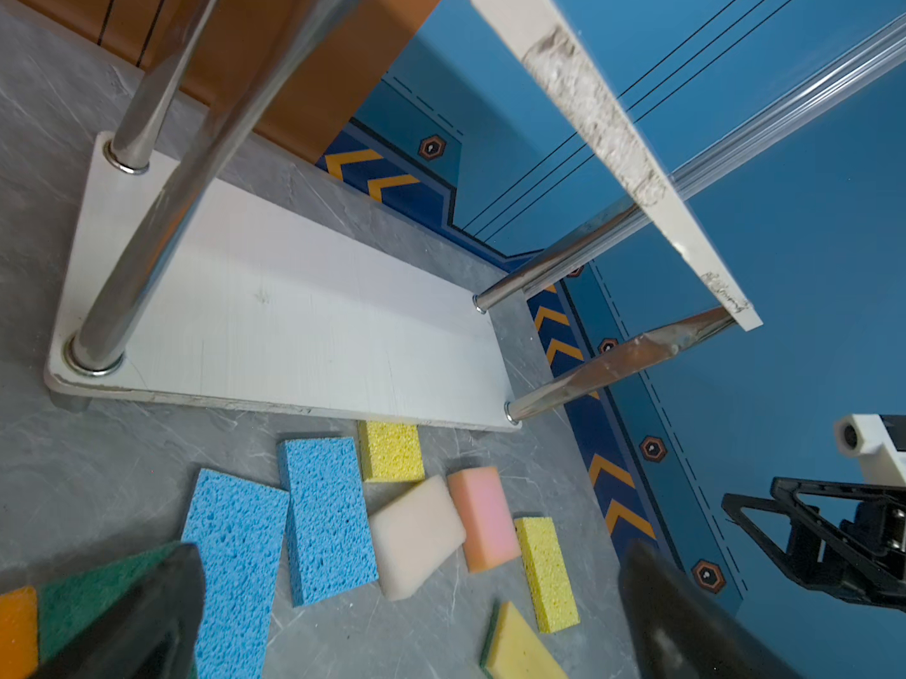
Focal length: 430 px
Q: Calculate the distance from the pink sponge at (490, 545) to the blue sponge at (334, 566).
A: ~20.1 cm
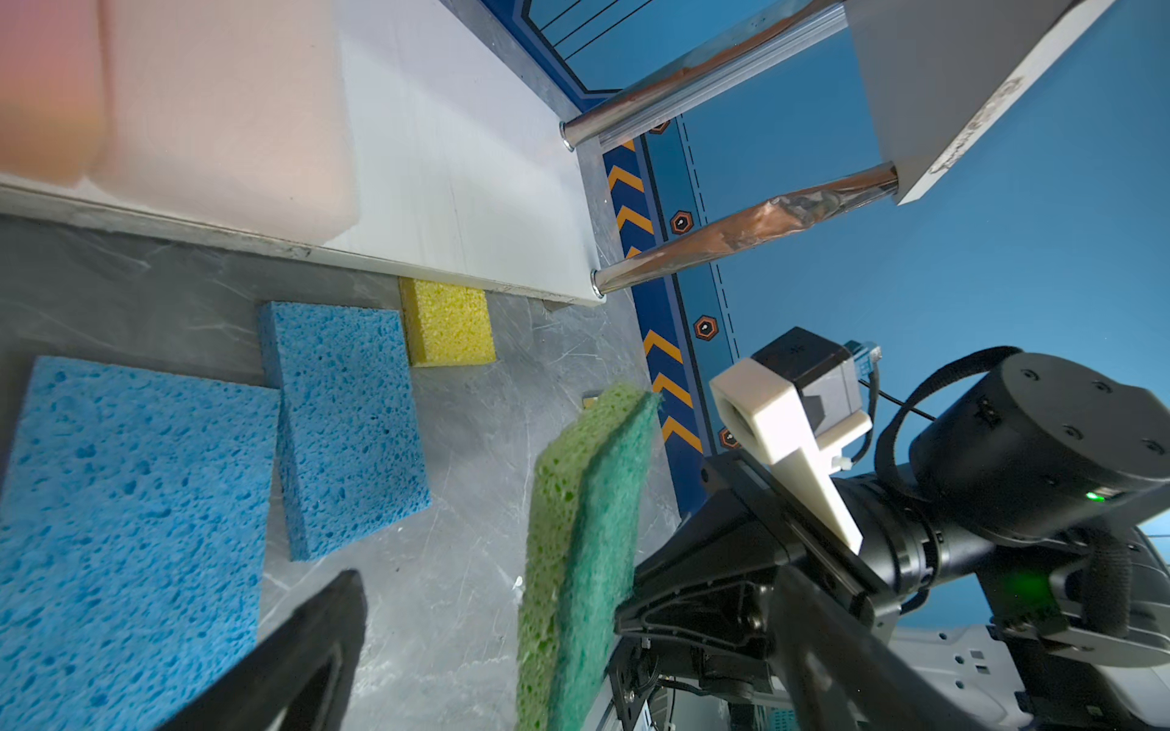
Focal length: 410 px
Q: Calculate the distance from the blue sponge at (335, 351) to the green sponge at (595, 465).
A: ~18.1 cm
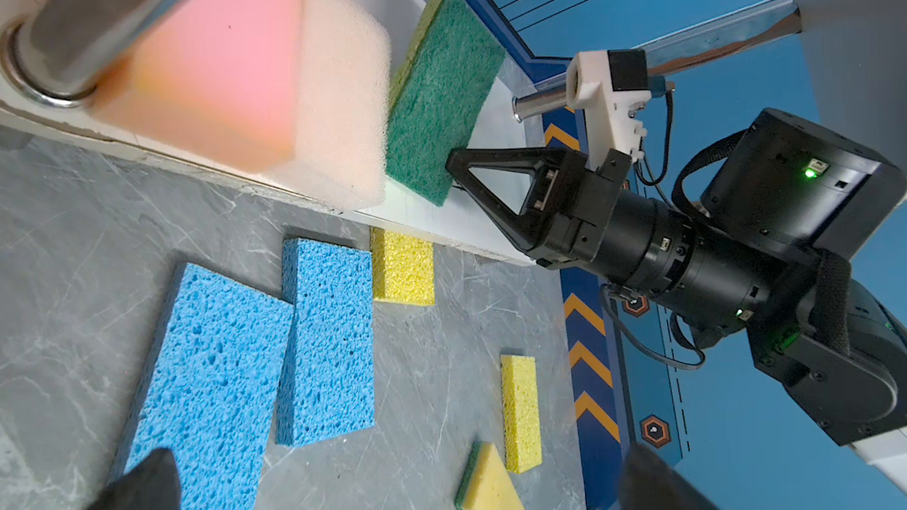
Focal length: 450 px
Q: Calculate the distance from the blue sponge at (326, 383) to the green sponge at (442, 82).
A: ~20.2 cm
